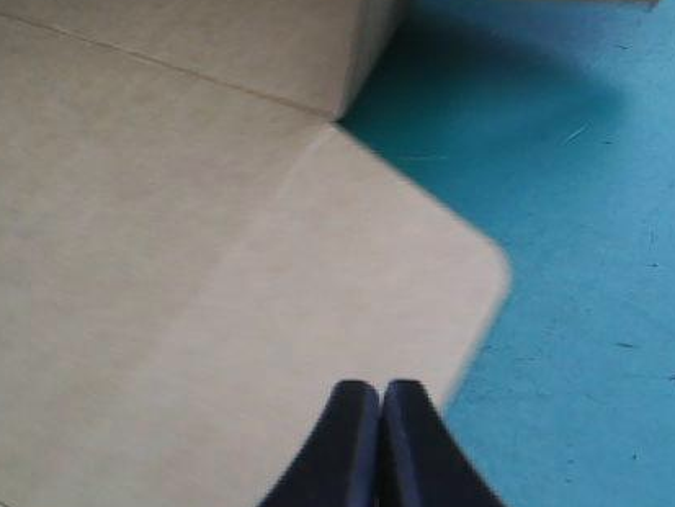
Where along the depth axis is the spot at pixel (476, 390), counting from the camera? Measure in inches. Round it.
11 in
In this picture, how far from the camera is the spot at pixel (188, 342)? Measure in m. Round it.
0.29 m
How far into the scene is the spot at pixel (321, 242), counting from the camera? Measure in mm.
305 mm
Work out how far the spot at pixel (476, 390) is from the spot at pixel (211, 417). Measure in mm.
88 mm
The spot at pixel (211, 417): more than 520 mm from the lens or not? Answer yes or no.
no
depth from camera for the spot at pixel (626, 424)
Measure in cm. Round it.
26 cm
